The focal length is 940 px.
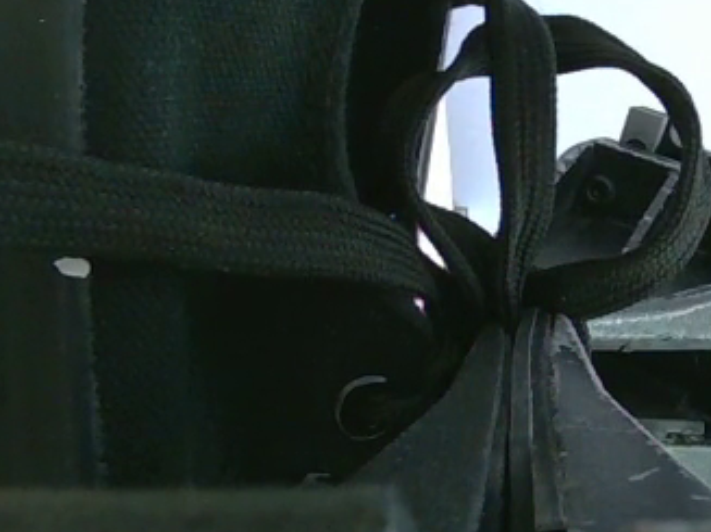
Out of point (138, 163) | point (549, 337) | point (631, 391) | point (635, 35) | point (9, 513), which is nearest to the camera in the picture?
point (9, 513)

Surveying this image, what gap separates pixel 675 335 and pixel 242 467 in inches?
3.20

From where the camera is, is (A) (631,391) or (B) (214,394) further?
(A) (631,391)

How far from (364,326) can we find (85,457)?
0.040m

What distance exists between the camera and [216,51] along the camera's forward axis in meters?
0.118

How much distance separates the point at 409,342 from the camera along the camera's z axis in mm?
139

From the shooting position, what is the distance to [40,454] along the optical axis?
118 mm

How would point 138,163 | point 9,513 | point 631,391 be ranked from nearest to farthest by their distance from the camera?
point 9,513 < point 138,163 < point 631,391

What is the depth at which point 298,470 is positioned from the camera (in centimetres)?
14.3

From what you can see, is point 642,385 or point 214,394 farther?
point 642,385

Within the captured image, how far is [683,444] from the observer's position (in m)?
0.184

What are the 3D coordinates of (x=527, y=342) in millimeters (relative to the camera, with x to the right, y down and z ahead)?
(25, 11, 133)

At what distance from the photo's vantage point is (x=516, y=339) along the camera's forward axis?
135mm

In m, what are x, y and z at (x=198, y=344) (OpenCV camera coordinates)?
(-0.019, 0.010, 0.128)

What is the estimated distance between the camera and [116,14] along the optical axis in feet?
0.367

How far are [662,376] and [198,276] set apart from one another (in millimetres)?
115

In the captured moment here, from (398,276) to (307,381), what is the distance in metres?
0.023

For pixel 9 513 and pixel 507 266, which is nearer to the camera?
pixel 9 513

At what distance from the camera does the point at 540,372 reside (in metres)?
0.118

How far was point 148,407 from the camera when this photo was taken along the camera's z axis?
0.125 m

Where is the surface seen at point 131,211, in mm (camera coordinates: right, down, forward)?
(-23, -6, 106)

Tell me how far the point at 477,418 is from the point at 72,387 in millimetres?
47

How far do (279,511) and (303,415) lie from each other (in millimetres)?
105
